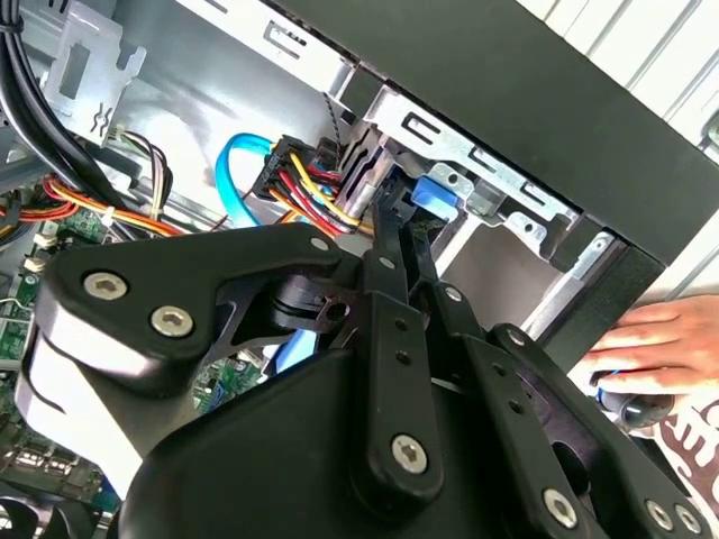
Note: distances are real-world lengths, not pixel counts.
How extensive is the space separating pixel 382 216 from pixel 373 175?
0.022 meters

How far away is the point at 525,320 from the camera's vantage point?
175 millimetres

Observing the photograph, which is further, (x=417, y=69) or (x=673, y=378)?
(x=673, y=378)

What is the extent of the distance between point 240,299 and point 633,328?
0.363 metres

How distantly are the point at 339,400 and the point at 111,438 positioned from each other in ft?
0.116

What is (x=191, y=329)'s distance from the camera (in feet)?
0.231

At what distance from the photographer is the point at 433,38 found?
0.404 feet

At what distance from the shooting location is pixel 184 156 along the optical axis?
0.984 feet

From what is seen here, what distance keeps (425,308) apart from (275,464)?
0.071 meters

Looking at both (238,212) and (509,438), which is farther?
(238,212)

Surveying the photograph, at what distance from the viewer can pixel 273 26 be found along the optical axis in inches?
4.79

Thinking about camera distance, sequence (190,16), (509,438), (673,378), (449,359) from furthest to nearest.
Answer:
(673,378), (190,16), (449,359), (509,438)

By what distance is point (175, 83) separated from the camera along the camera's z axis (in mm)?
279

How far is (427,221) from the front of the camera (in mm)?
168

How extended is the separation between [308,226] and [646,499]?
9.1cm

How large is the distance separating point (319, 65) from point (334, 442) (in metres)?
0.104

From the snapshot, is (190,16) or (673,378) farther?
(673,378)

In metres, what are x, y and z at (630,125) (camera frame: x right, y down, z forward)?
(0.085, -0.044, 0.137)

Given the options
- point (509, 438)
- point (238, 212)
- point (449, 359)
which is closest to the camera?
point (509, 438)

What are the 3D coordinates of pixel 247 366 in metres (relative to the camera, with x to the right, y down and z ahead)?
(-0.088, 0.079, 0.354)

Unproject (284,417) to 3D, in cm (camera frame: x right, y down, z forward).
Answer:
(-1.1, 2.3, 6.9)

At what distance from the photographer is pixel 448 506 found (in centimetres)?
6.7

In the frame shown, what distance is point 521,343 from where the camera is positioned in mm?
117
